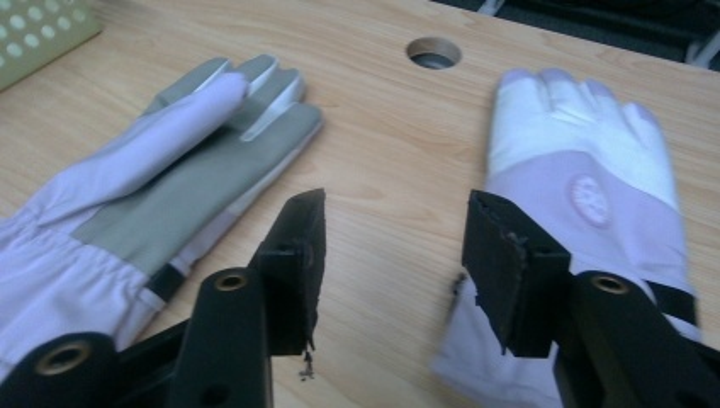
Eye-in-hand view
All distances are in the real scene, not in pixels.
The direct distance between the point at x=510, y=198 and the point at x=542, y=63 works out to 0.189m.
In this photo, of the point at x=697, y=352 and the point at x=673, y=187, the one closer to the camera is the point at x=697, y=352.
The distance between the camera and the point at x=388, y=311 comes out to 0.197m.
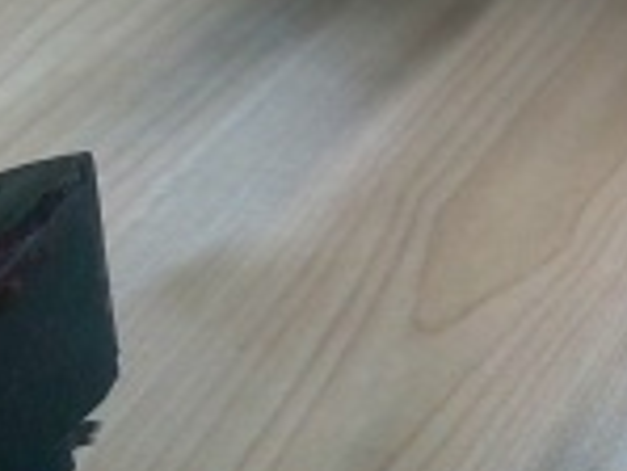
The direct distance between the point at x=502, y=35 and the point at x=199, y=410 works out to 0.102m.
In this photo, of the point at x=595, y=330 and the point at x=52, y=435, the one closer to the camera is the point at x=52, y=435.
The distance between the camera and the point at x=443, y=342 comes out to 0.155m.
